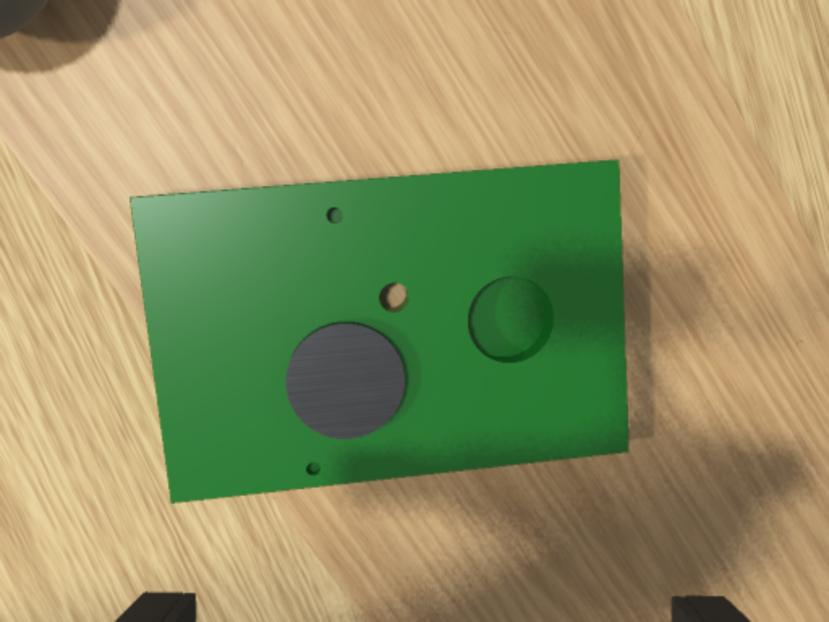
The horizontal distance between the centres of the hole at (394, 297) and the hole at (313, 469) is 3.0 inches.
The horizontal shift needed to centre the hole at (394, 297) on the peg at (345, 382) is 1.5 inches.
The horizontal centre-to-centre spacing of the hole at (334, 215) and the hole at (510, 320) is 3.2 inches.
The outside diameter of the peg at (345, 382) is 1.8 inches.
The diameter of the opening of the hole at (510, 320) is 1.4 inches.
